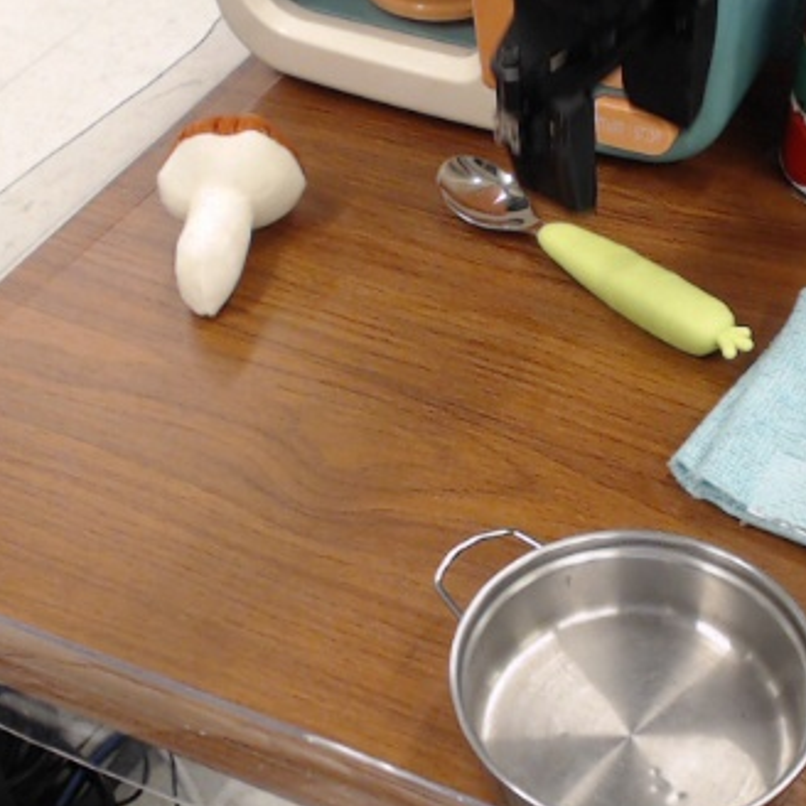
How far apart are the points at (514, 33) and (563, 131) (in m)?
0.032
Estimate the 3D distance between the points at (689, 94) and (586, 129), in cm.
6.2
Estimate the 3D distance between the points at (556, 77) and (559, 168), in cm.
2.9
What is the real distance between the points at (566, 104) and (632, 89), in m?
0.081
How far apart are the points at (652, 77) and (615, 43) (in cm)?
4.3
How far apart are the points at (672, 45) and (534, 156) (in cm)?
6.1
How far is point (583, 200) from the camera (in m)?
0.480
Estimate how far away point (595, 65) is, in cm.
46.2
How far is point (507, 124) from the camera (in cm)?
44.9
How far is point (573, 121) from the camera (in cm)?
44.9
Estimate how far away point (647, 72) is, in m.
0.509
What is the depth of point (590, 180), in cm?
47.7
